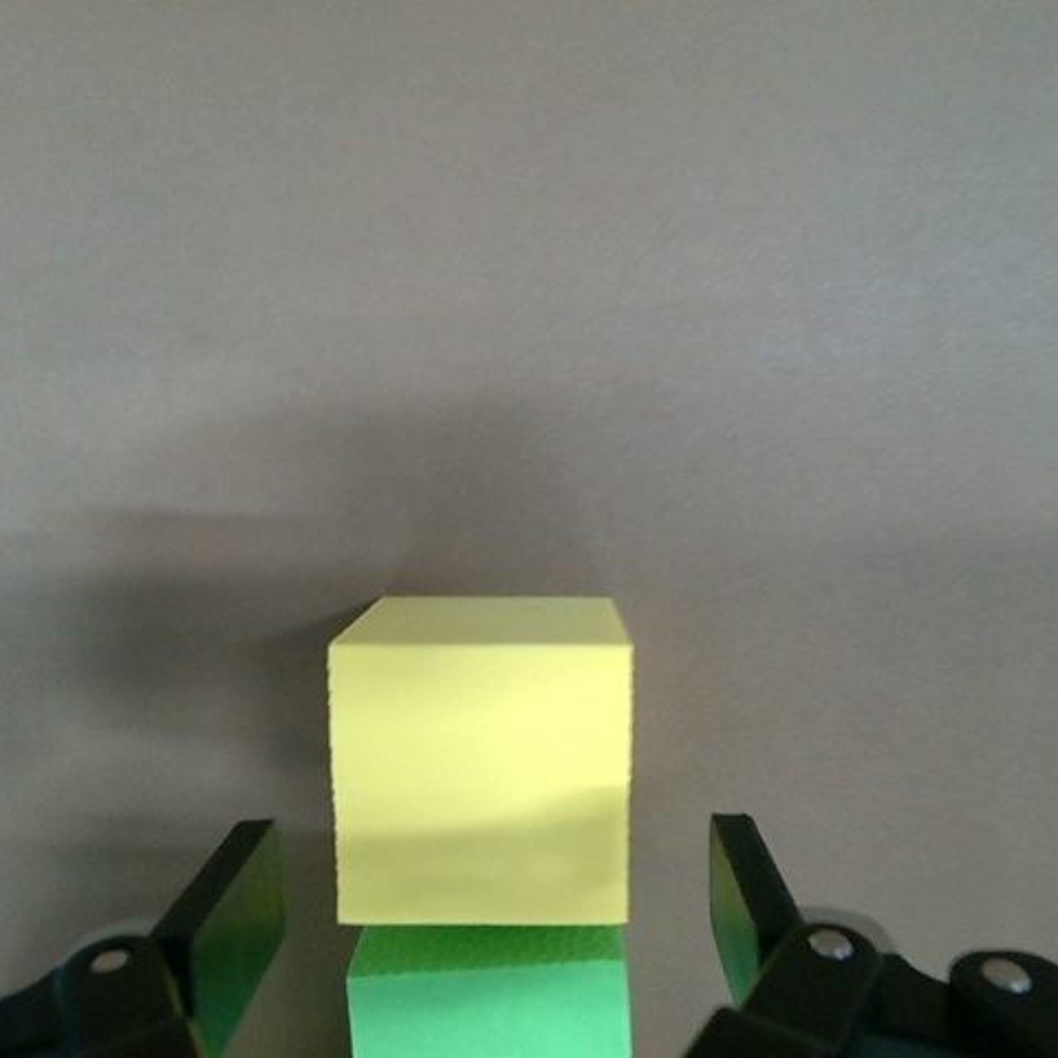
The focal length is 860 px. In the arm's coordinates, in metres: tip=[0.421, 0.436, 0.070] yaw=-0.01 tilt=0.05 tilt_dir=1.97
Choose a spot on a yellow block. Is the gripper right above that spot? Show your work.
Yellow block: pixel (481, 750)
Where the gripper would land: (500, 815)
Offset right in the picture ≈ -0.003 m
Offset up in the picture ≈ 0.014 m
Picture right, in the arm's axes = (cos(yaw), sin(yaw)) = (cos(-0.01), sin(-0.01)) = (1.000, -0.010)
Picture up, in the arm's axes = (-sin(yaw), cos(yaw)) = (0.010, 1.000)
Move = offset right · picture right + offset up · picture up = -0.003 · (1.000, -0.010) + 0.014 · (0.010, 1.000) = (-0.003, 0.014) m
Target = tip + move = (0.421, 0.436) + (-0.003, 0.014) = (0.418, 0.450) m
Length of the move = √((-0.003)² + 0.014²) = 0.014 m
Lined up (within 0.02 m)? 0.014 < 0.02, so yes
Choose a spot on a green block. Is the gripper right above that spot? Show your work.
Green block: pixel (494, 992)
Where the gripper would land: (500, 815)
Offset right in the picture ≈ -0.003 m
Offset up in the picture ≈ -0.041 m
Picture right, in the arm's axes = (cos(yaw), sin(yaw)) = (cos(-0.01), sin(-0.01)) = (1.000, -0.010)
Picture up, in the arm's axes = (-sin(yaw), cos(yaw)) = (0.010, 1.000)
Move = offset right · picture right + offset up · picture up = -0.003 · (1.000, -0.010) + (-0.041) · (0.010, 1.000) = (-0.003, -0.041) m
Target = tip + move = (0.421, 0.436) + (-0.003, -0.041) = (0.418, 0.395) m
Length of the move = √((-0.003)² + (-0.041)²) = 0.041 m
Lined up (within 0.02 m)? 0.041 ≥ 0.02, so no
